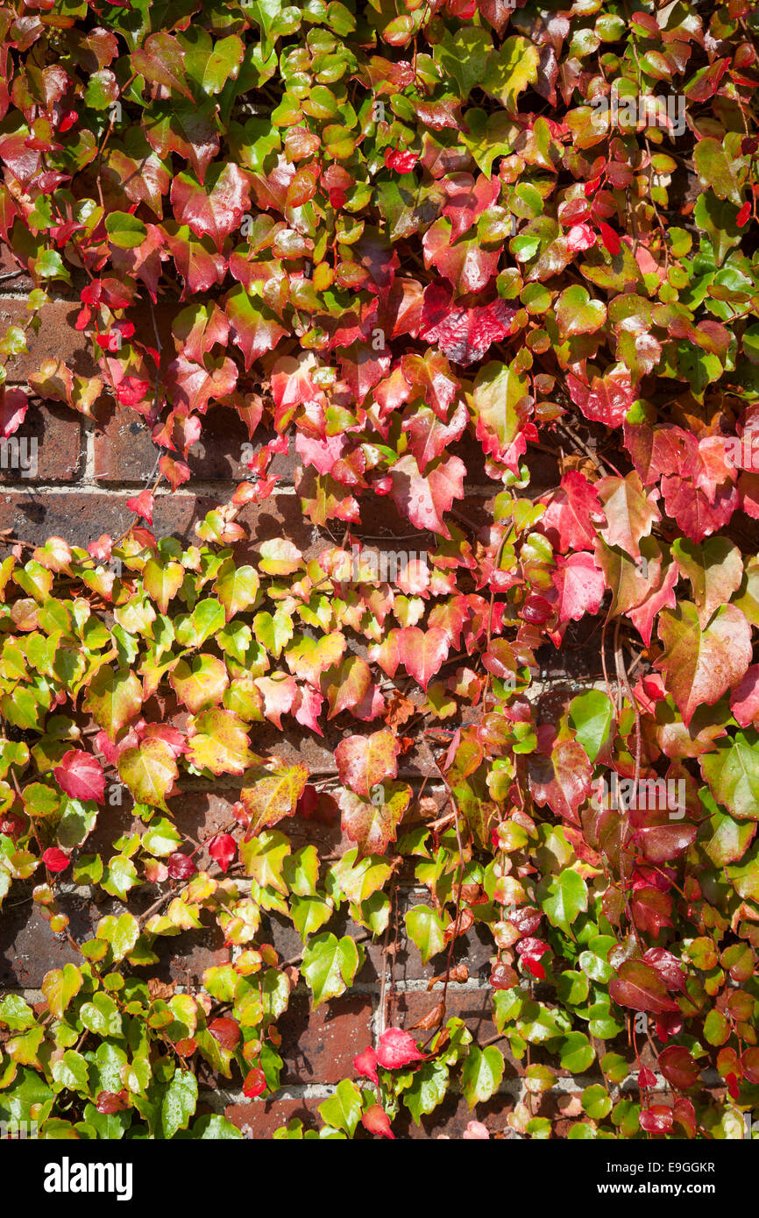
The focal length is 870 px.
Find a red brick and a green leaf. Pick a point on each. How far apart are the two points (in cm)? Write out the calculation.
Red brick: at (202, 459), depth ≈ 66.5 cm
Green leaf: at (511, 71), depth ≈ 61.3 cm
Offset across the image ≈ 35.0 cm
Depth offset = 66.5 - 61.3 = 5.2 cm
Straight-line distance = sqrt(offset across the image^2 + depth offset^2) = sqrt(35.0^2 + 5.2^2) = 35.4 cm
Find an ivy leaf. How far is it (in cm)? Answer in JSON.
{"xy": [500, 406], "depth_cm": 63.4}
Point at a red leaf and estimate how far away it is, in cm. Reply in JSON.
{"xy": [463, 325], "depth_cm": 62.5}
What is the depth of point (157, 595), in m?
0.641
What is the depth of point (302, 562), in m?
0.655
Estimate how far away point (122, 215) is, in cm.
60.9
